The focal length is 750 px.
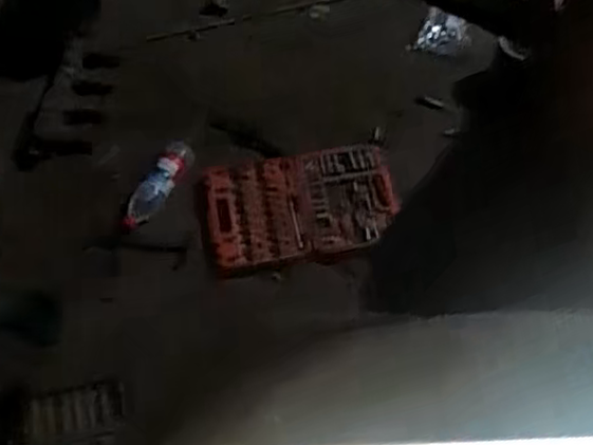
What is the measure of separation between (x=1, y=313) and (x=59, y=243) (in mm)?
178

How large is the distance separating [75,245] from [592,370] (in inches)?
51.48

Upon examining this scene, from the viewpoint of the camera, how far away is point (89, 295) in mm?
1461

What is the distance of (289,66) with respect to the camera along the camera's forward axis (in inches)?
66.84

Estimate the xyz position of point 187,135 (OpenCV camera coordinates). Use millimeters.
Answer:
(-247, -197, 1703)

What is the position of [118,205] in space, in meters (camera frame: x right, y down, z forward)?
(-0.380, -0.036, 1.609)

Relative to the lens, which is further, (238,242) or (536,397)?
(238,242)

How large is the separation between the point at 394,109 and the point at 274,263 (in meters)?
0.449

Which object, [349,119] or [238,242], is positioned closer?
[238,242]

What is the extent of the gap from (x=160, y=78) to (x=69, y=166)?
284 mm

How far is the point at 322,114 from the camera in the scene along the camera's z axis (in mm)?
1669

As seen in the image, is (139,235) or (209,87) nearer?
(139,235)

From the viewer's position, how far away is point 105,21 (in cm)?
174.7

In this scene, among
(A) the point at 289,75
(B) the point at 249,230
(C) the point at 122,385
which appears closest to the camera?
(C) the point at 122,385

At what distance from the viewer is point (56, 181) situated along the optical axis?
163.1cm

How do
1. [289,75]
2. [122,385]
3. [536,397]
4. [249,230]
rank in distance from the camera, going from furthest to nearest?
[289,75], [249,230], [122,385], [536,397]

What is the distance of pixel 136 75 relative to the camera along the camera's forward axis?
1715mm

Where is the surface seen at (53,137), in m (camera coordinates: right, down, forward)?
(-0.543, -0.189, 1.675)

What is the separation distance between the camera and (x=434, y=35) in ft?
5.488

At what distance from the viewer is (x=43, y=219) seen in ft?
5.181

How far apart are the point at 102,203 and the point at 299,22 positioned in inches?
24.02

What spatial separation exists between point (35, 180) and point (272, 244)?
53.5 cm

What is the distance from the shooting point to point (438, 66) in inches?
65.28
